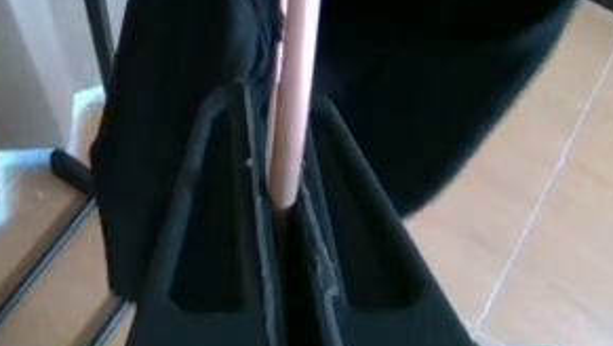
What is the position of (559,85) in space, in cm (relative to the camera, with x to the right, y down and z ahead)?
(51.8, -18.6, 150.0)

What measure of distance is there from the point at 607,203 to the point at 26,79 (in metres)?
1.084

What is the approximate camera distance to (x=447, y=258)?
4.241 feet

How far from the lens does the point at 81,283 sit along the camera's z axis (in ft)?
3.853

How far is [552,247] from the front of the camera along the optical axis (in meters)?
1.330

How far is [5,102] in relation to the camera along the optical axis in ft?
3.428

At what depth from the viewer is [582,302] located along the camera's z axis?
1287 mm

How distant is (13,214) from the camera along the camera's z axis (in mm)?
1207

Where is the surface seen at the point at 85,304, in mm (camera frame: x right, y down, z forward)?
(-387, 228, 1161)

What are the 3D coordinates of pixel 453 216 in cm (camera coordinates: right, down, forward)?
(26.7, 7.8, 133.6)

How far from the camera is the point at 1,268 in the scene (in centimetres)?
116.2

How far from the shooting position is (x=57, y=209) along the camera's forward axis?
1223mm

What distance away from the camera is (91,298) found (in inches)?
45.89
